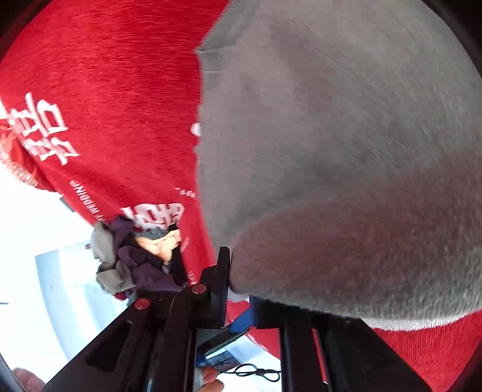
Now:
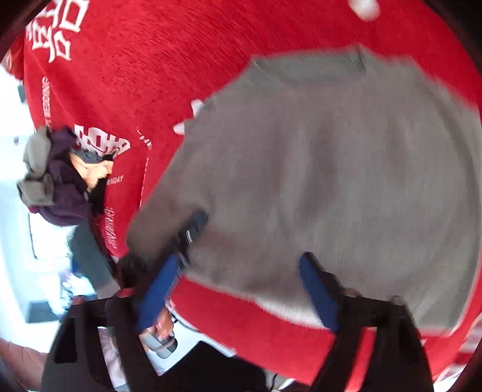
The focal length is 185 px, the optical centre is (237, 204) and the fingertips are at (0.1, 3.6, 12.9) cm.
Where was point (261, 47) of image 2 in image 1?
[191, 36]
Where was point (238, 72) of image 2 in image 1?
[198, 71]
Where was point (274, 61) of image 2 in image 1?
[209, 37]
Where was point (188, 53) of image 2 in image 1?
[149, 88]
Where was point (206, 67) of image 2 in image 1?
[172, 88]
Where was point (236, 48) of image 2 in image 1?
[176, 55]
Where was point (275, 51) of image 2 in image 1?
[202, 30]
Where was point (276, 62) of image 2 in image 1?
[213, 36]
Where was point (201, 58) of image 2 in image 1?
[162, 84]
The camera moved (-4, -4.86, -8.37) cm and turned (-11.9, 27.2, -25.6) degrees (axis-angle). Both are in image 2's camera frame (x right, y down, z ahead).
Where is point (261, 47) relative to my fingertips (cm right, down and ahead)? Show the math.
Same point in image 1: (191, 36)
Lens distortion: too large to triangulate
Estimated depth: about 16.9 cm
Right of the camera: about 3.1 cm
Down from the camera: about -20.0 cm
From the fingertips = (right, down, depth) - fingertips = (3.1, -20.0, 16.9) - (0.1, 3.6, 12.9) = (3.0, -23.6, 4.0) cm
Between the fingers? no
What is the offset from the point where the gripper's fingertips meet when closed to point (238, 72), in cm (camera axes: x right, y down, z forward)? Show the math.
Same point in image 1: (198, 71)
Lens distortion: too large to triangulate
Estimated depth: about 21.8 cm
Right of the camera: about 0.2 cm
Down from the camera: about -19.2 cm
From the fingertips = (right, down, depth) - fingertips = (0.2, -19.2, 21.8) - (0.1, 3.6, 12.9) = (0.1, -22.8, 8.9) cm
Between the fingers? no
